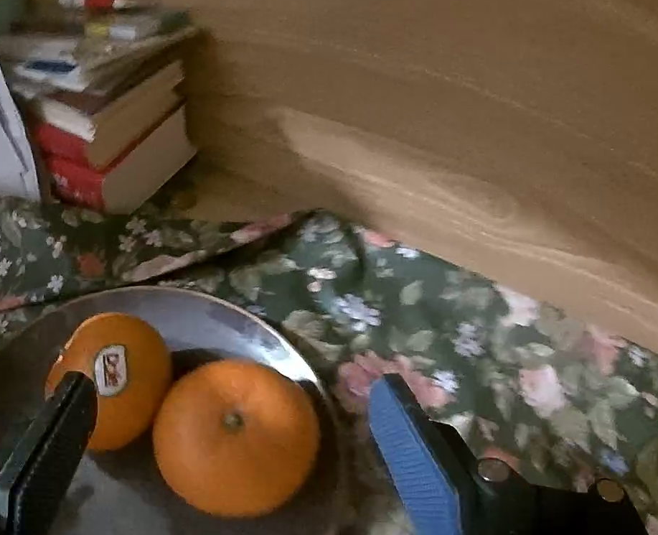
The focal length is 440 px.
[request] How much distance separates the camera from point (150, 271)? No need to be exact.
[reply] 260 millimeters
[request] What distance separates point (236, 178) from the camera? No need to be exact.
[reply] 353 millimeters
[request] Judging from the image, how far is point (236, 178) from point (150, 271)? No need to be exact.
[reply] 126 millimeters
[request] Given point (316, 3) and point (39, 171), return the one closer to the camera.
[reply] Point (316, 3)
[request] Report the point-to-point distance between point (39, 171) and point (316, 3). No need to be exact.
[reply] 232 millimeters
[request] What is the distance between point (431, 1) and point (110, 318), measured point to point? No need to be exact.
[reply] 229 millimeters
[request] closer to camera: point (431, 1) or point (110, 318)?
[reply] Point (110, 318)
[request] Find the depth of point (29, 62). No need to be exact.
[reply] 213 millimeters
